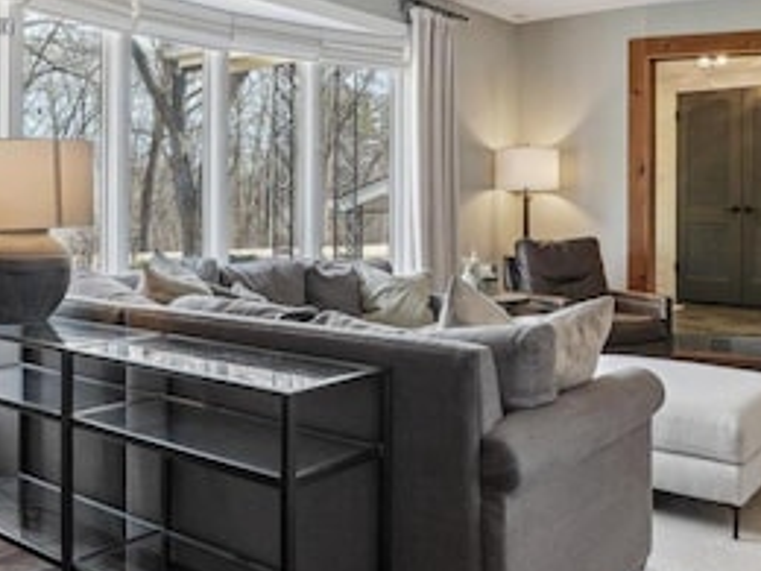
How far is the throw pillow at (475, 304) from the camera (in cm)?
260.0
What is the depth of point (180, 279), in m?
3.240
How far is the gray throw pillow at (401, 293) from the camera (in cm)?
425.0
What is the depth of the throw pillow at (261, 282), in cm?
415.2
